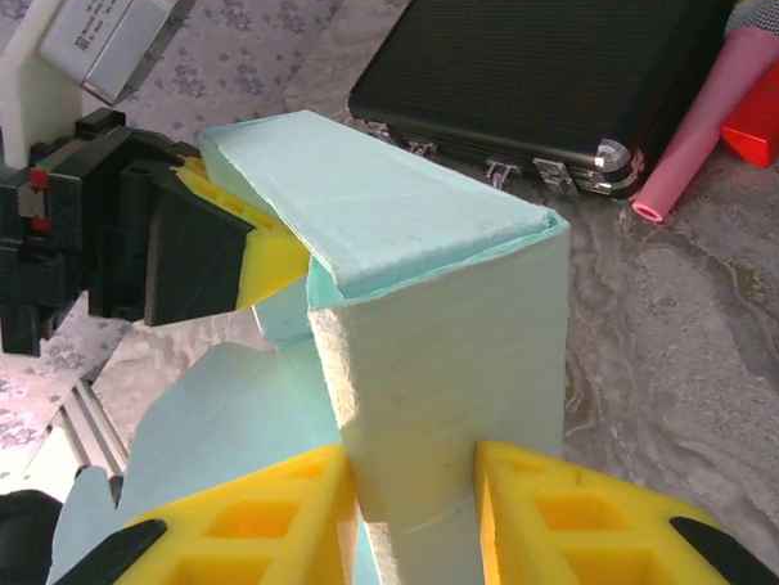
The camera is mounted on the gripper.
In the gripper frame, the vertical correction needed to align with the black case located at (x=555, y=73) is 5.1 centimetres up.
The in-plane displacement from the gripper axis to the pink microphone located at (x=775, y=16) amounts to 22.7 centimetres to the right and 8.7 centimetres up.
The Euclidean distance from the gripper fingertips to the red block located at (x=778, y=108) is 33.3 centimetres.
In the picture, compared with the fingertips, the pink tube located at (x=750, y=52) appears higher.
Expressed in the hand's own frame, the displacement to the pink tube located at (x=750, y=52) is 21.6 centimetres to the right, 6.7 centimetres up and 27.9 centimetres forward.
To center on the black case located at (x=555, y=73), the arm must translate right.
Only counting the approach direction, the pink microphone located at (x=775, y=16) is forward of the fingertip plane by 28.0 centimetres.
